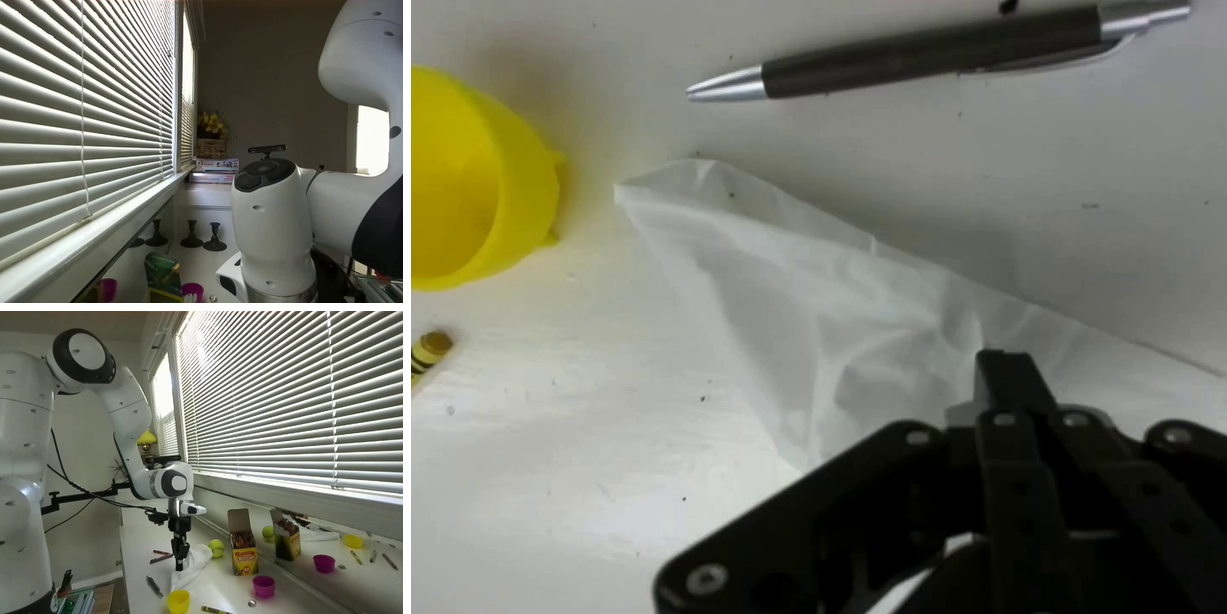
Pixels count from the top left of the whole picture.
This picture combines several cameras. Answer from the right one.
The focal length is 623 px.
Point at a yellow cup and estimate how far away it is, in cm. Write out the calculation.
Location: (528, 181)
Edges: (456, 79), (456, 286)
Size in pixels = 286 − 79 = 207 px
True size ≈ 5.5 cm
Depth = focal length × true size ÷ size in pixels = 623 × 5.5 ÷ 207 = 16.6 cm
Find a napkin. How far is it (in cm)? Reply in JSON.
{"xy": [850, 299], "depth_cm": 18.1}
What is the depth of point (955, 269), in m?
0.182
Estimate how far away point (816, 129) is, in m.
0.183
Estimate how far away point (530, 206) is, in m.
0.178
